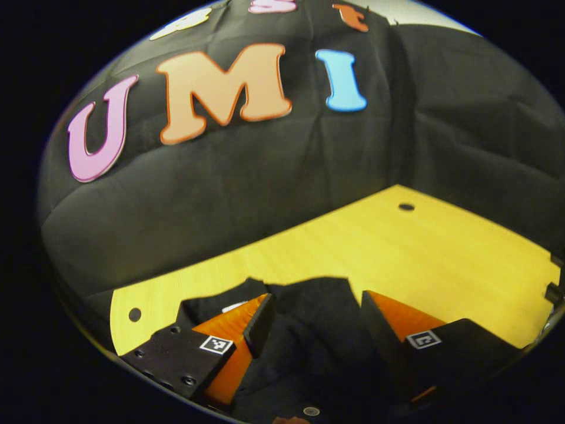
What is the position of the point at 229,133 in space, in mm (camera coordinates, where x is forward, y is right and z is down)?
(406, -135, -214)

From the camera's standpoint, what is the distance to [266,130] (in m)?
0.429

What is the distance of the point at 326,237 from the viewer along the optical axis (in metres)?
0.488

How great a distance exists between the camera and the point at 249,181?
47.7cm

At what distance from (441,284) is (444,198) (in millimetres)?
440

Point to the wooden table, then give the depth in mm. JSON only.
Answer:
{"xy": [409, 253], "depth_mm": 359}

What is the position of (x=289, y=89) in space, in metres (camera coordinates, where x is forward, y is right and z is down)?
(0.389, 0.002, -0.359)

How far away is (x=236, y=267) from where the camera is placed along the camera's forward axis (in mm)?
427

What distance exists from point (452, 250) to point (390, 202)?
320 mm

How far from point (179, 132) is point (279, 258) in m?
0.424

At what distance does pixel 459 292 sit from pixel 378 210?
1.319 ft

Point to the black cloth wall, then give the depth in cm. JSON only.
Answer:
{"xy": [232, 194], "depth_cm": 47.5}

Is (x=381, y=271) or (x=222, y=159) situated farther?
(x=222, y=159)

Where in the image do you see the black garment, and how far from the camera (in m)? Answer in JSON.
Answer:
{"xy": [314, 347], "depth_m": 0.212}

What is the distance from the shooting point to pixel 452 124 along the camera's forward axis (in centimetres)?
34.9

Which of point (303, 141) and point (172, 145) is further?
point (303, 141)

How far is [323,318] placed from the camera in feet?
0.871

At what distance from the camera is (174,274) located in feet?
1.372

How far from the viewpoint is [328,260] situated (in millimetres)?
406
